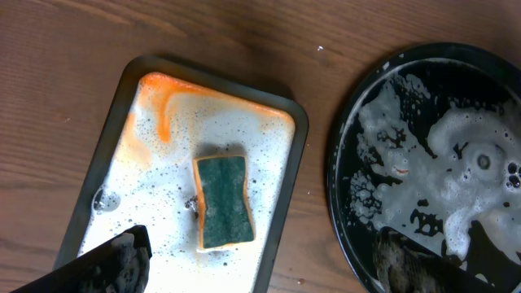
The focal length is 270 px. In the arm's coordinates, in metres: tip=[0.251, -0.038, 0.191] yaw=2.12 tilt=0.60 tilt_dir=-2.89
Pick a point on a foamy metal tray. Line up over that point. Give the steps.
Foamy metal tray: at (223, 118)
Where the gripper would land: (227, 200)
Gap right in the image ≈ -0.004 m
Gap up in the image ≈ 0.086 m
Image right, in the arm's axes = (cos(yaw), sin(yaw)) = (cos(2.12), sin(2.12)) = (-0.522, 0.853)
Image up, in the arm's axes = (-sin(yaw), cos(yaw)) = (-0.853, -0.522)
Move = gap right * image right + gap up * image up = -0.004 * (-0.522, 0.853) + 0.086 * (-0.853, -0.522) = (-0.071, -0.048) m
New position = tip + move = (0.251, -0.038) + (-0.071, -0.048) = (0.180, -0.086) m
Length of the move = sqrt((-0.071)^2 + (-0.048)^2) = 0.086 m
Lined up to begin with (within 0.02 m)? 0.086 >= 0.02, so no
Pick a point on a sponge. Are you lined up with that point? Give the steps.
Sponge: at (220, 170)
Where the gripper would land: (227, 200)
Gap right in the image ≈ -0.007 m
Gap up in the image ≈ 0.028 m
Image right, in the arm's axes = (cos(yaw), sin(yaw)) = (cos(2.12), sin(2.12)) = (-0.522, 0.853)
Image up, in the arm's axes = (-sin(yaw), cos(yaw)) = (-0.853, -0.522)
Move = gap right * image right + gap up * image up = -0.007 * (-0.522, 0.853) + 0.028 * (-0.853, -0.522) = (-0.020, -0.021) m
New position = tip + move = (0.251, -0.038) + (-0.020, -0.021) = (0.231, -0.059) m
Length of the move = sqrt((-0.020)^2 + (-0.021)^2) = 0.029 m
Lined up (within 0.02 m)? 0.029 >= 0.02, so no
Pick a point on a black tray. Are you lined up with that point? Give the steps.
Black tray: at (147, 64)
Where the gripper would land: (227, 200)
Gap right in the image ≈ -0.083 m
Gap up in the image ≈ 0.135 m
Image right, in the arm's axes = (cos(yaw), sin(yaw)) = (cos(2.12), sin(2.12)) = (-0.522, 0.853)
Image up, in the arm's axes = (-sin(yaw), cos(yaw)) = (-0.853, -0.522)
Move = gap right * image right + gap up * image up = -0.083 * (-0.522, 0.853) + 0.135 * (-0.853, -0.522) = (-0.072, -0.141) m
New position = tip + move = (0.251, -0.038) + (-0.072, -0.141) = (0.179, -0.179) m
Length of the move = sqrt((-0.072)^2 + (-0.141)^2) = 0.158 m
Lined up (within 0.02 m)? 0.158 >= 0.02, so no
